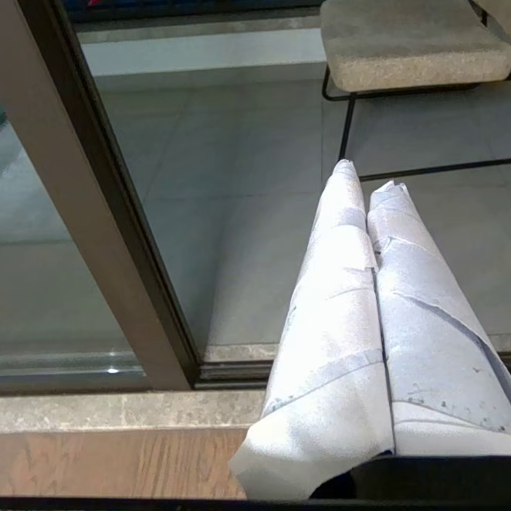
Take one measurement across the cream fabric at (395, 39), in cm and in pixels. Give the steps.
True size: about 52.1 cm
Edge pixels: (323, 45), (490, 33)
Size in the image = sqrt((490 - 323)^2 + (45 - 33)^2) = 167 px
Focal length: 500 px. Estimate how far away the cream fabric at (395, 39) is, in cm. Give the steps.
Depth = focal length * true size / size in the image = 500 * 52.1 / 167 = 156.0 cm
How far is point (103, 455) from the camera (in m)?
1.015
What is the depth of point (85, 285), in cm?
136.8
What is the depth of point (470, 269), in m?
1.379
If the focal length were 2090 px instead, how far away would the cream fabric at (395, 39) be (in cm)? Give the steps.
Depth = focal length * true size / size in the image = 2090 * 52.1 / 167 = 652.0 cm
